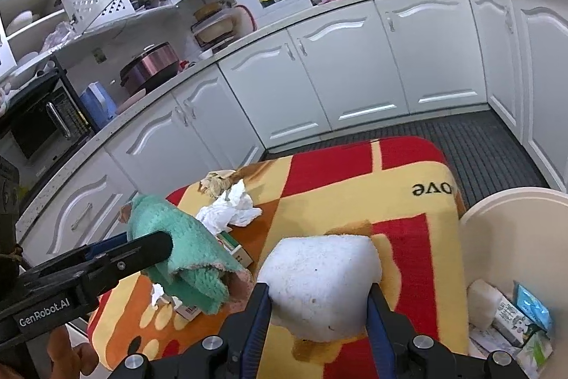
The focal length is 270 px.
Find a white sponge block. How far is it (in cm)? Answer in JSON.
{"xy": [320, 280], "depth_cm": 11.1}
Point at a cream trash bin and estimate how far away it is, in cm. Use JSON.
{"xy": [541, 239], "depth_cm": 29.6}
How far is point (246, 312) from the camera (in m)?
0.095
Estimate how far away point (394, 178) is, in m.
0.299
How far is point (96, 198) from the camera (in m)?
0.658
